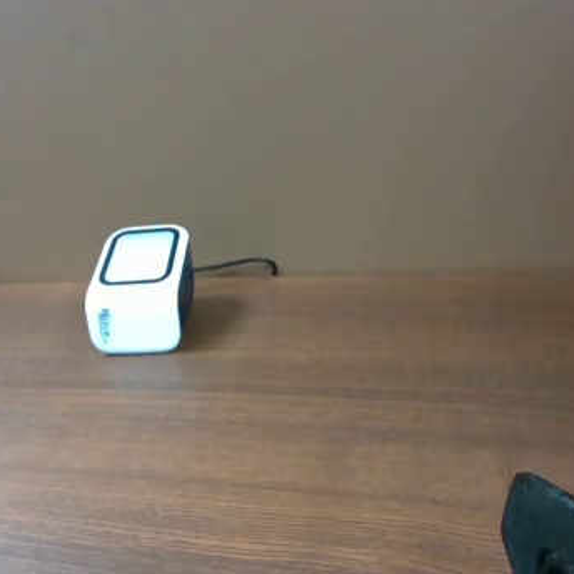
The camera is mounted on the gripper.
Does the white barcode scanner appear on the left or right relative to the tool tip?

Left

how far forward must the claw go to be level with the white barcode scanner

38.2 cm

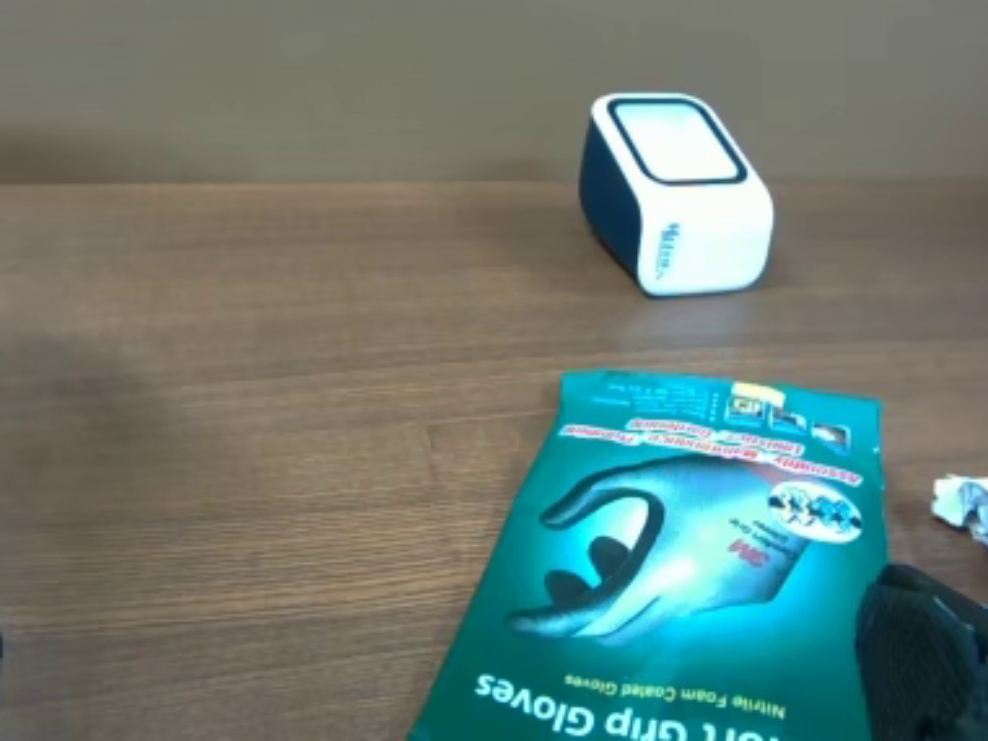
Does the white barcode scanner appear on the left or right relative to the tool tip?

Right

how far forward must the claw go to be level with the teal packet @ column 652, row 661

11.9 cm

